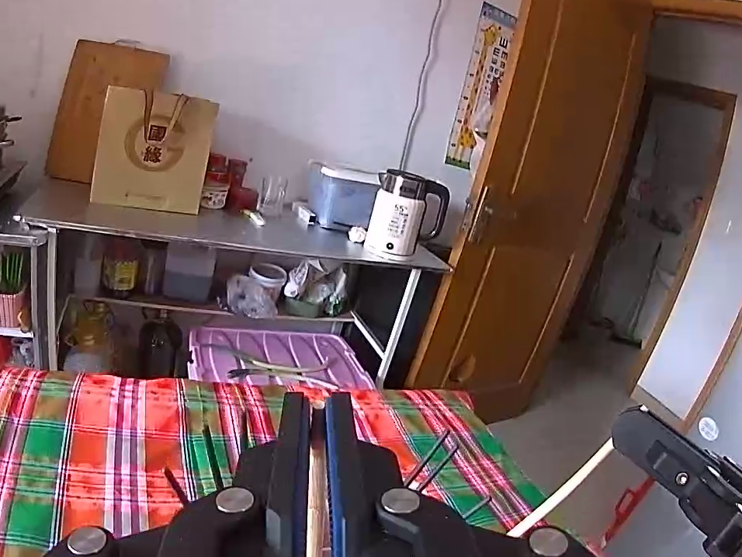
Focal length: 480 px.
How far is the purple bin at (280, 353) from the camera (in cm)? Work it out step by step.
Real span ≈ 54.4 cm
Edge pixels: (189, 350), (360, 364)
Apparent span = √((360 − 189)² + (364 − 350)²) = 172 px
Depth = focal length × real span ÷ apparent span = 480 × 54.4 ÷ 172 = 151.8 cm
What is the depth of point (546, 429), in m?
2.024
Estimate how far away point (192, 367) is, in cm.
132.2
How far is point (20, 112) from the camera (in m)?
1.220
